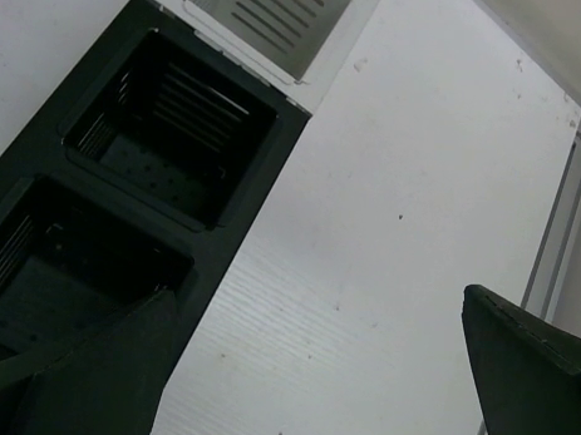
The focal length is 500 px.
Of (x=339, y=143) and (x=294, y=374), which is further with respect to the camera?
(x=339, y=143)

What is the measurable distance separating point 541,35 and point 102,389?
63.9cm

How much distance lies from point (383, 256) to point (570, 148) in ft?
1.005

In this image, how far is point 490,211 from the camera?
1.601 feet

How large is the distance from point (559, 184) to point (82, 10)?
1.685 ft

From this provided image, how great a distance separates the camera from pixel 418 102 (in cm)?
48.2

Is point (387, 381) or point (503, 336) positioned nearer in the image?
point (503, 336)

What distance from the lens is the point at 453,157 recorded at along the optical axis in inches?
19.06

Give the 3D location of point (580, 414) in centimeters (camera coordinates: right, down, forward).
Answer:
(4.6, 3.1, 7.3)

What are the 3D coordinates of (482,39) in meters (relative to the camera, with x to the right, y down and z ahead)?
(0.214, -0.199, 0.539)

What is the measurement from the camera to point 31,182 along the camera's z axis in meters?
0.217

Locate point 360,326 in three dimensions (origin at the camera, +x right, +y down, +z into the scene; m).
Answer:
(0.058, 0.090, 0.404)

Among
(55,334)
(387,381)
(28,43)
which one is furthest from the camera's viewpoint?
(387,381)

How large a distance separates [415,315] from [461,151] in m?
0.177

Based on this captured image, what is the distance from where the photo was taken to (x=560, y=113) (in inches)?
22.32

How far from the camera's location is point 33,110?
349mm

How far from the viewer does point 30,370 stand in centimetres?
8.9

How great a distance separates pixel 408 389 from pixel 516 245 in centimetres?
19.7

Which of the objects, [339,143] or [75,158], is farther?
[339,143]

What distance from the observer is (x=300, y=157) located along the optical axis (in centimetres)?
41.8

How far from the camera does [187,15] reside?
0.859 feet

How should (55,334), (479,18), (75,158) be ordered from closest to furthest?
(75,158) → (55,334) → (479,18)
